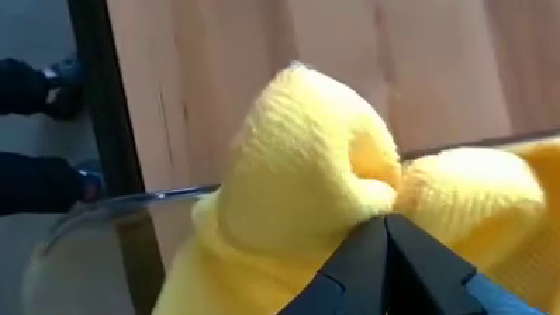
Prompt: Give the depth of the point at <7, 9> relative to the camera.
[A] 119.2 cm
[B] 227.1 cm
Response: A

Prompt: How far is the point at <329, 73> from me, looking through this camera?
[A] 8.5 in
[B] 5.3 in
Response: A

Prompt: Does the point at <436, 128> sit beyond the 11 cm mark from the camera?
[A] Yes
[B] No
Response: A

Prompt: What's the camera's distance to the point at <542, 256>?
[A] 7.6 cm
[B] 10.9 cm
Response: B

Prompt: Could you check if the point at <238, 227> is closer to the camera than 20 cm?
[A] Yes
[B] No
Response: A

